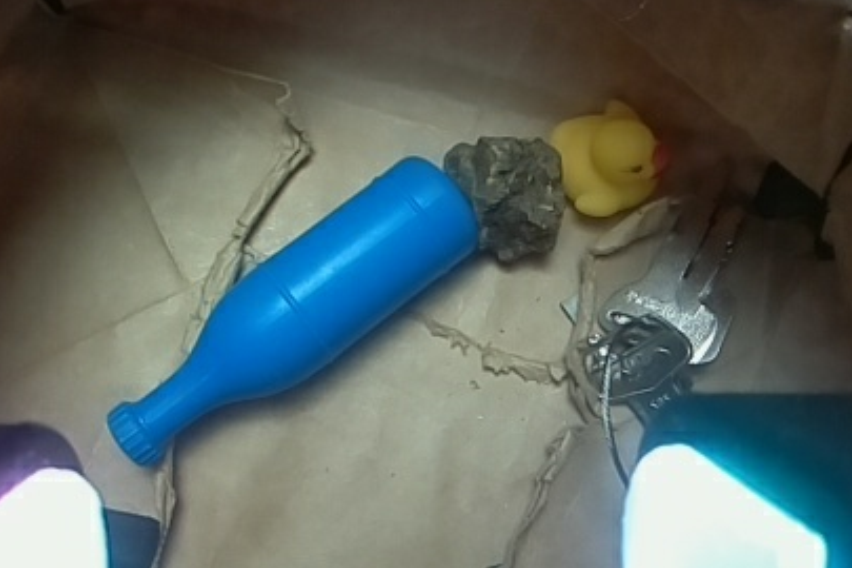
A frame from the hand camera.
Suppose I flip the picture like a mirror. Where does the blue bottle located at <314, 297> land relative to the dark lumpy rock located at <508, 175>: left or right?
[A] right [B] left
[A]
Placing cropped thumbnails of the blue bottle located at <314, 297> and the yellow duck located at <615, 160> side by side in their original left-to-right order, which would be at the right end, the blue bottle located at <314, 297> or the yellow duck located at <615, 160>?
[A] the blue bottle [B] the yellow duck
[B]
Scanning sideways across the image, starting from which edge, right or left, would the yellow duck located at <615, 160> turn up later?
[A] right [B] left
[B]
